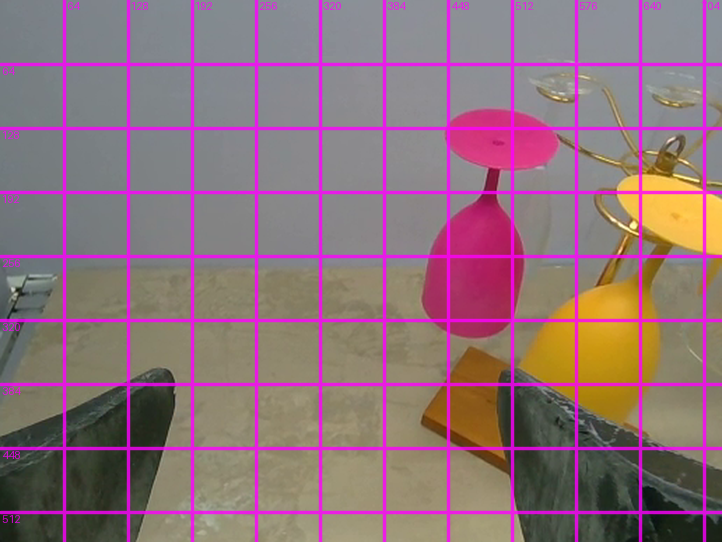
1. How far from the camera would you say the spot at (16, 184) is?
63.6 cm
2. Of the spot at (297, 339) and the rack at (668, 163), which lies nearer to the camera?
The rack at (668, 163)
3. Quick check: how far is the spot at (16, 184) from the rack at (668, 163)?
66.9 cm
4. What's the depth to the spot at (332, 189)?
70.1 cm
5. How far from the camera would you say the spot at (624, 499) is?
7.7 cm
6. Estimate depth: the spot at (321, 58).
59.5 cm
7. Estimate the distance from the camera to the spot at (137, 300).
68.8 cm
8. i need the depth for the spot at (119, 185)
65.6 cm
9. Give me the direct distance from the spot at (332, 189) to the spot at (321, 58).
16.5 cm
